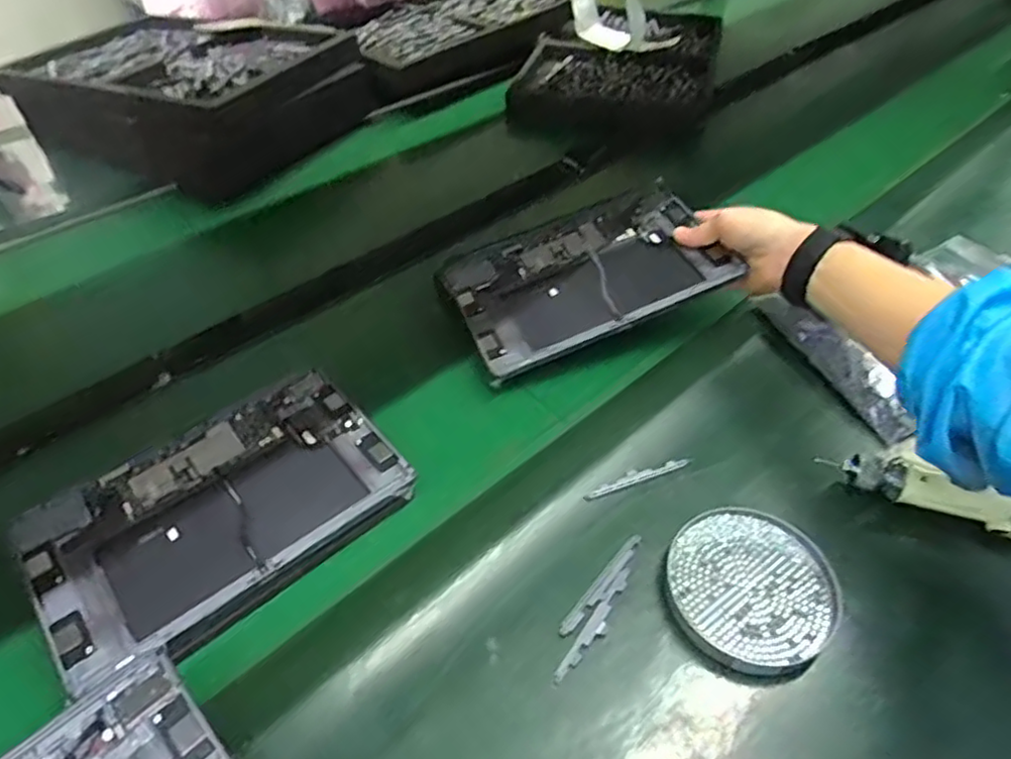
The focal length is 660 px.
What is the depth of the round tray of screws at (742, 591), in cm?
46.8
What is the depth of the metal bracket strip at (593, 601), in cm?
47.1
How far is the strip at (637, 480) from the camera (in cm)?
53.2
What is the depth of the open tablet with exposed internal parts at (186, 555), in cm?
49.5
